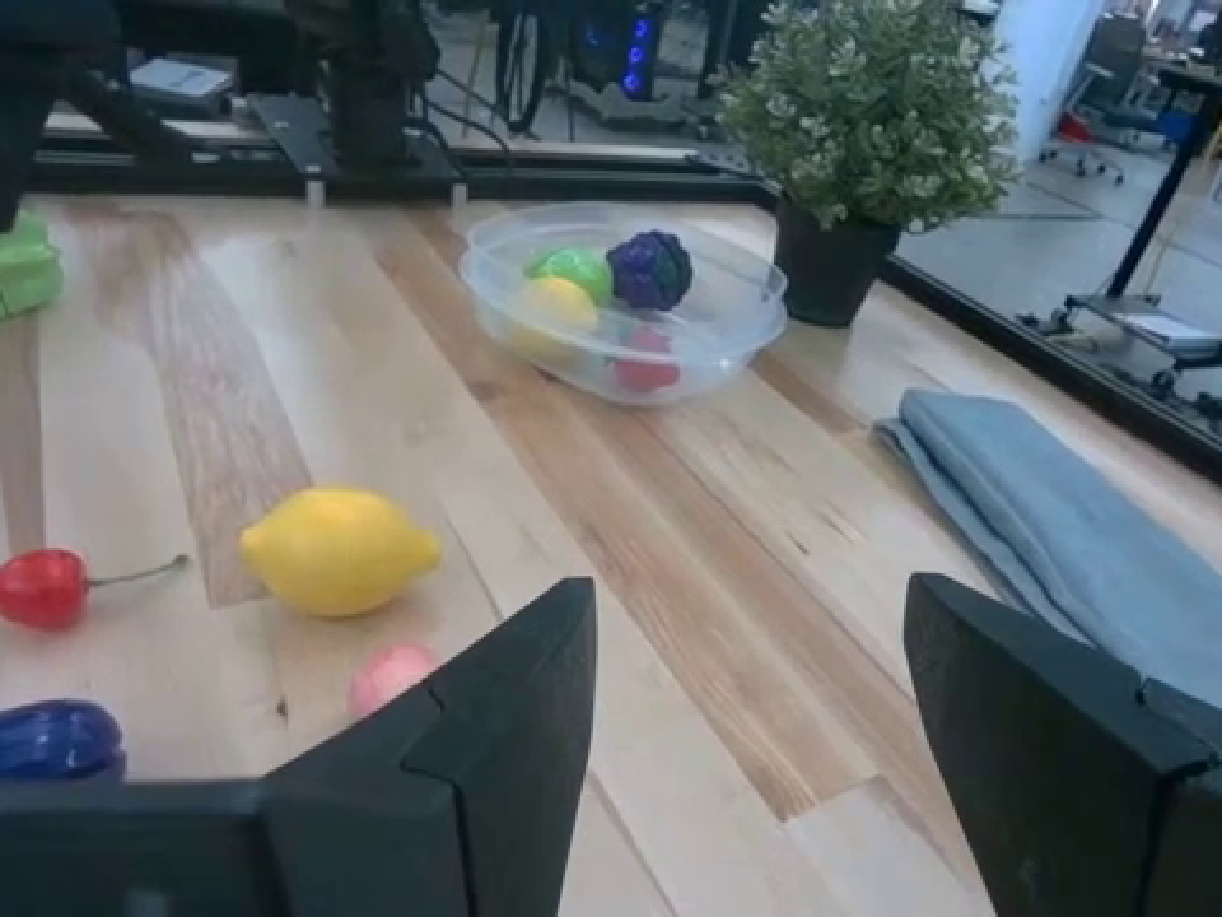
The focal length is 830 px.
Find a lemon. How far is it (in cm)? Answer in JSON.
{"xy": [334, 548], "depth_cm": 26.0}
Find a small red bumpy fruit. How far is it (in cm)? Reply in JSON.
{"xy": [42, 584], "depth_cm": 24.5}
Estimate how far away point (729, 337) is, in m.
0.439
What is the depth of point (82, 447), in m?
0.326
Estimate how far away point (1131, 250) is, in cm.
332.9
